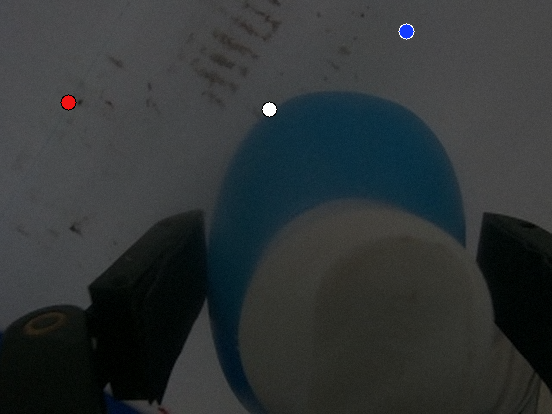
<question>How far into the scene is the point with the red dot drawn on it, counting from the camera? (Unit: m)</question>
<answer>The point with the red dot drawn on it has a depth from the camera of 0.227 m.</answer>
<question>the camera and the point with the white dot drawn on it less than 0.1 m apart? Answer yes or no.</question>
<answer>No</answer>
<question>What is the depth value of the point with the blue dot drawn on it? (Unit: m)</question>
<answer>From the viewpoint of this photo, the point with the blue dot drawn on it is 0.214 m away.</answer>
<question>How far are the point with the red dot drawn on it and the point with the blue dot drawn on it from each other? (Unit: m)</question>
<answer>The distance of the point with the red dot drawn on it from the point with the blue dot drawn on it is about 0.202 m.</answer>
